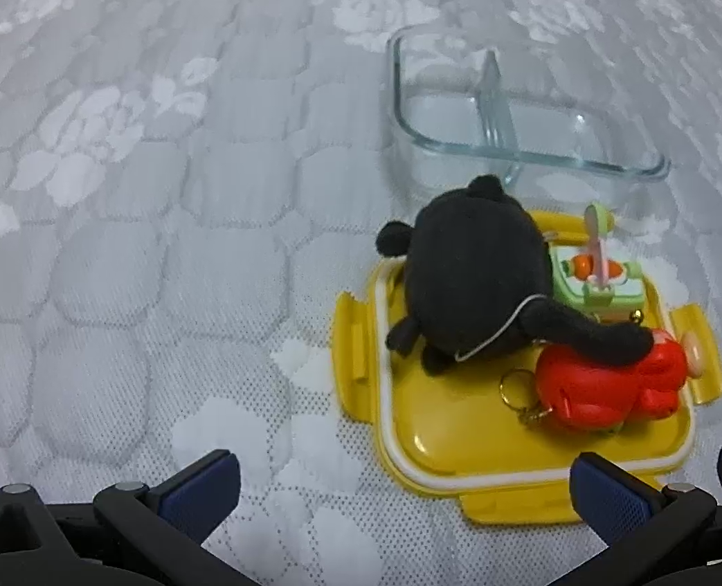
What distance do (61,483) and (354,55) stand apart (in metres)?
0.361

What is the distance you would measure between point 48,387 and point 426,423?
192 mm

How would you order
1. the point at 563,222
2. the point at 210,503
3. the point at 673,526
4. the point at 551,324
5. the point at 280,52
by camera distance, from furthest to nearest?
1. the point at 280,52
2. the point at 563,222
3. the point at 551,324
4. the point at 210,503
5. the point at 673,526

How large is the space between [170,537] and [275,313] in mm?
190

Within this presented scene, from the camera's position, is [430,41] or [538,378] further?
[430,41]

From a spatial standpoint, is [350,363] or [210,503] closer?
[210,503]

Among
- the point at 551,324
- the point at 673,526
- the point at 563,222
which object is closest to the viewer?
the point at 673,526

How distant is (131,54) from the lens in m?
0.370

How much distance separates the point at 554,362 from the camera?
21.4cm

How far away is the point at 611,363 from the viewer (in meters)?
0.196

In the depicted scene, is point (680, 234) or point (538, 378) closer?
point (538, 378)

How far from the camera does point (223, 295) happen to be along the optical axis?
0.265 m

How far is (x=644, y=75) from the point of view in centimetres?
44.1

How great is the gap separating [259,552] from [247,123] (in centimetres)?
26.4

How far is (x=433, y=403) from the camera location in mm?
243

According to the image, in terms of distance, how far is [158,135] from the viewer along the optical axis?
0.322 meters

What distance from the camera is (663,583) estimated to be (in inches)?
2.15

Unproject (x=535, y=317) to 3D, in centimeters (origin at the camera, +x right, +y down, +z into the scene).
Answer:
(7.0, 0.9, 20.1)

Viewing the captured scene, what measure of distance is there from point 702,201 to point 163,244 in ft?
1.297

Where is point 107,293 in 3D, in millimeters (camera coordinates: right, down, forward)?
(-138, -2, 258)

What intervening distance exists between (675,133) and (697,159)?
0.033 metres

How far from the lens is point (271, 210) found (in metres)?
0.297

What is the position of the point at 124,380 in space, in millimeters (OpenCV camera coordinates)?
(-117, 41, 234)
